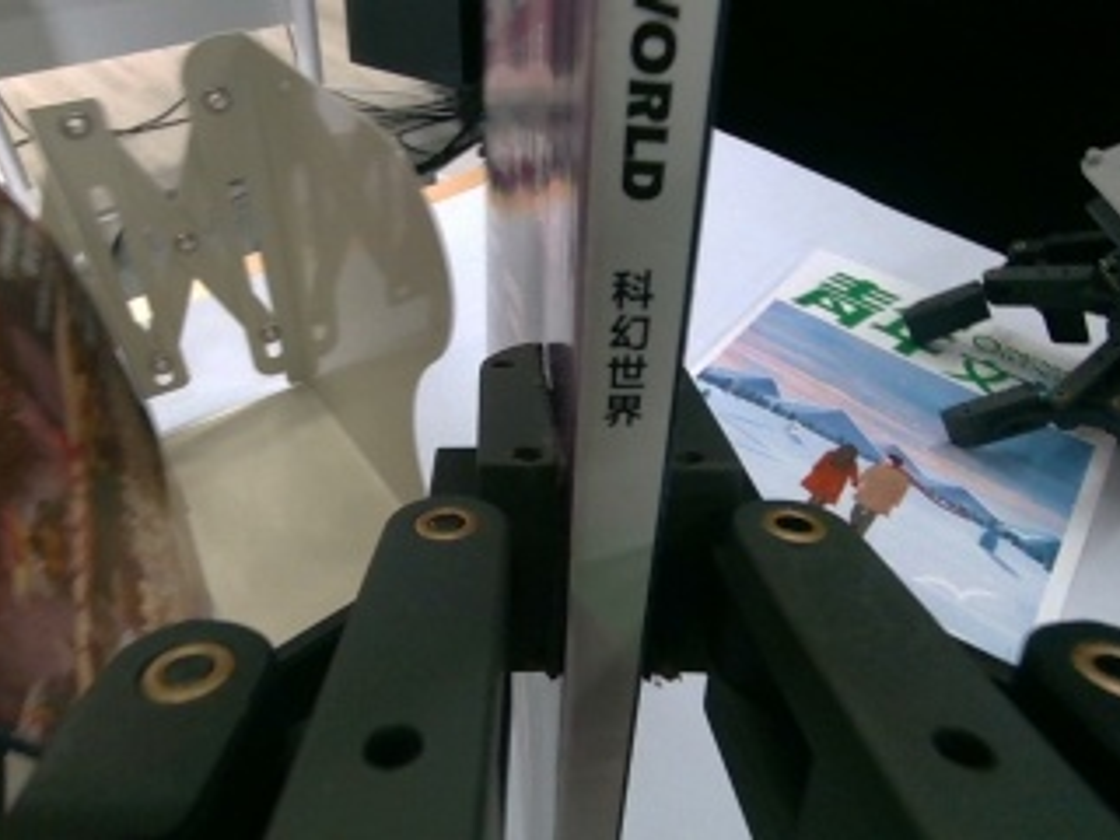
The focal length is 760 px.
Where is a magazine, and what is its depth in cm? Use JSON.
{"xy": [820, 383], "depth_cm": 39.0}
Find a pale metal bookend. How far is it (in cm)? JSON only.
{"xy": [295, 225], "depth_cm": 30.8}
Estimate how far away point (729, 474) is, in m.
0.08
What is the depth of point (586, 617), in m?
0.08
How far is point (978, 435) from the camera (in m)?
0.35
